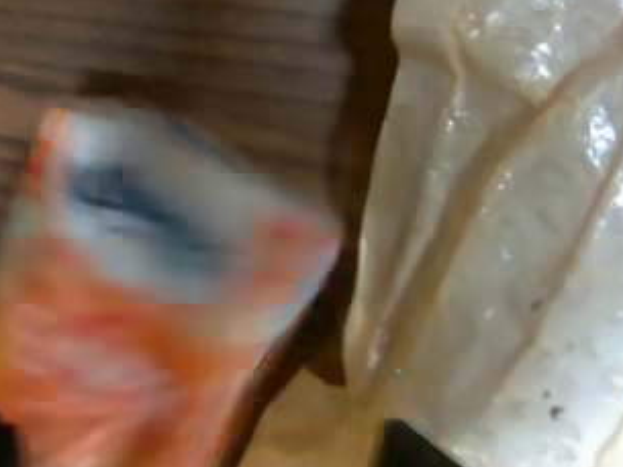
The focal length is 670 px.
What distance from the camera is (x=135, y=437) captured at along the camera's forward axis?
114 millimetres

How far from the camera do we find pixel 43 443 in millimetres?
112

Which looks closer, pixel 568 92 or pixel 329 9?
pixel 568 92

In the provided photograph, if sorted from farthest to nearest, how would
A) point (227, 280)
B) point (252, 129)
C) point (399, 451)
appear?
1. point (252, 129)
2. point (227, 280)
3. point (399, 451)

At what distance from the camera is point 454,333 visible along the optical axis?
0.105 meters

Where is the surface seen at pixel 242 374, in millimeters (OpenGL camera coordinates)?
(-12, -24, -115)

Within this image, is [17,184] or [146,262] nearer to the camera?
[146,262]

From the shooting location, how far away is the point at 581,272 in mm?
99

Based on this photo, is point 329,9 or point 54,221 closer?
point 54,221

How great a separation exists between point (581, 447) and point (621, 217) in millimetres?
37

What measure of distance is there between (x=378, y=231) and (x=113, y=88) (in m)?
0.059

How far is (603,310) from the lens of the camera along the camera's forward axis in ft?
0.330

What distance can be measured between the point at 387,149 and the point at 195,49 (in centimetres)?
4.4

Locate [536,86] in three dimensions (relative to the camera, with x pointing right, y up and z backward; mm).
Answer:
(30, 20, -97)

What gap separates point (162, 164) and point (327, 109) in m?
0.040

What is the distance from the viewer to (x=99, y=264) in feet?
0.346

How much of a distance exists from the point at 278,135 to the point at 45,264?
52 millimetres

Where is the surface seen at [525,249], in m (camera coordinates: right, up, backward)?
(0.029, -0.002, -0.100)

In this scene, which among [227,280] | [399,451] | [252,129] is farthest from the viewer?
[252,129]

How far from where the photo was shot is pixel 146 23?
0.406 feet

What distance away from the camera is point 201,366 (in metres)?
0.112

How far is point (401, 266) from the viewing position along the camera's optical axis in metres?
0.109

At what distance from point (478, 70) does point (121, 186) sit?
0.056 m
